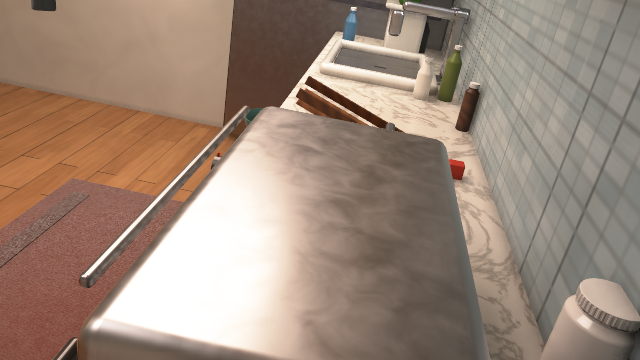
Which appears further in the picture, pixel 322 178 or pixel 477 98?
pixel 477 98

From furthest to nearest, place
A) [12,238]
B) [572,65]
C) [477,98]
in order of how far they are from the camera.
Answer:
[12,238] > [477,98] > [572,65]

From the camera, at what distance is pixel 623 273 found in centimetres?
72.6

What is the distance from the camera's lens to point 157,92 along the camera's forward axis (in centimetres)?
407.0

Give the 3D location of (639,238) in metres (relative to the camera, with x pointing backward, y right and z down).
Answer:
(-0.705, 0.425, 0.078)

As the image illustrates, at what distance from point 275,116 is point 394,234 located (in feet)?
1.376

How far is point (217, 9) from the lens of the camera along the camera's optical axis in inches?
147.52

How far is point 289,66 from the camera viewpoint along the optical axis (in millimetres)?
3606

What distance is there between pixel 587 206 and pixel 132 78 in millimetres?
3778

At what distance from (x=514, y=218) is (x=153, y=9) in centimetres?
332.7

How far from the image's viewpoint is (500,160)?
1470 mm

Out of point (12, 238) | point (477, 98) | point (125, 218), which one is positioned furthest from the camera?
point (125, 218)

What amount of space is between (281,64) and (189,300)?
3240 mm

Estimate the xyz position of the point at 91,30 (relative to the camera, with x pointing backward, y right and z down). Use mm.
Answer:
(-3942, -1700, -1112)

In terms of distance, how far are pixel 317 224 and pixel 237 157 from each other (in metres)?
0.208

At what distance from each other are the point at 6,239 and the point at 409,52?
220.4cm

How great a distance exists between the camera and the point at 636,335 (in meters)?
0.667

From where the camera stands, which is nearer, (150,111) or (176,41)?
(176,41)

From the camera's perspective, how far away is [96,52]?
4.007 meters

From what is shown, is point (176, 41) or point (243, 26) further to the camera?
point (176, 41)

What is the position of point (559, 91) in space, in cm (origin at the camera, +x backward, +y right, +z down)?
(-112.1, 50.7, -18.7)

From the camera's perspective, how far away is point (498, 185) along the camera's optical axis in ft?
4.716

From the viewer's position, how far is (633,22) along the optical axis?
0.851 metres
